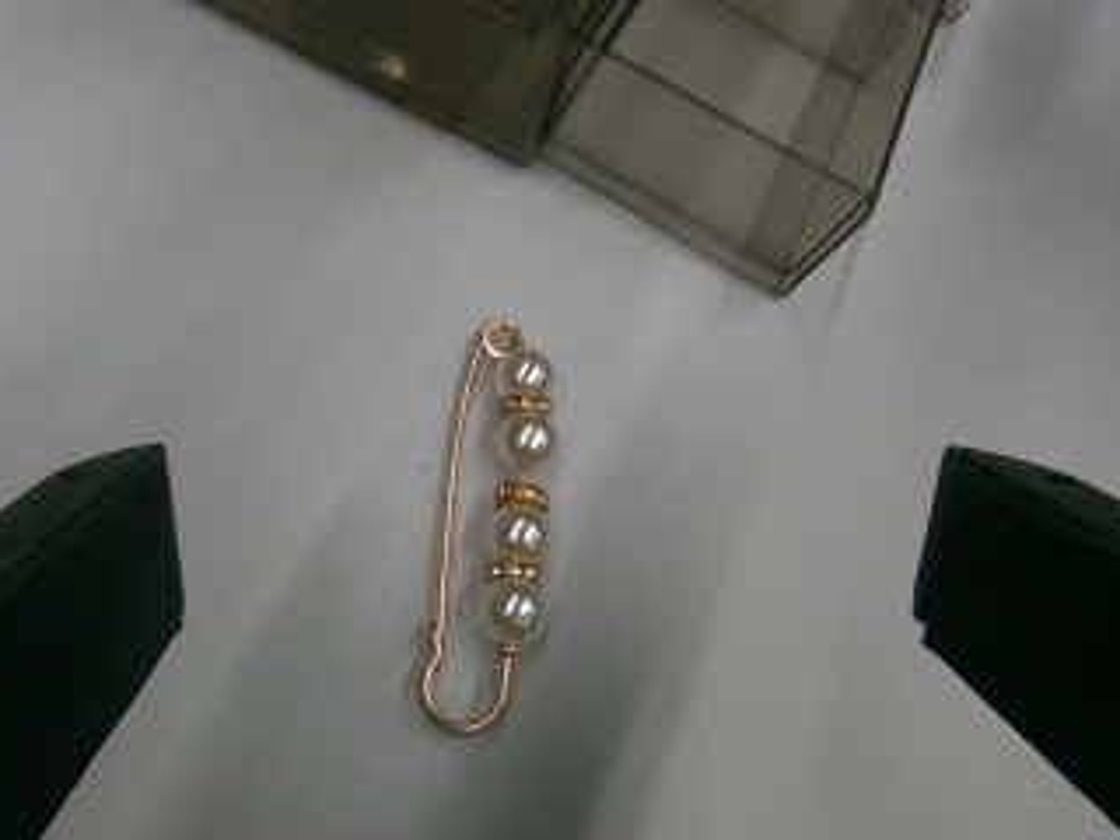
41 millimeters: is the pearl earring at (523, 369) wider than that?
No.
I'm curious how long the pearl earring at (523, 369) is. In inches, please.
About 3.0 inches.
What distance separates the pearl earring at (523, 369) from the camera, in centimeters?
About 15.2 centimeters.
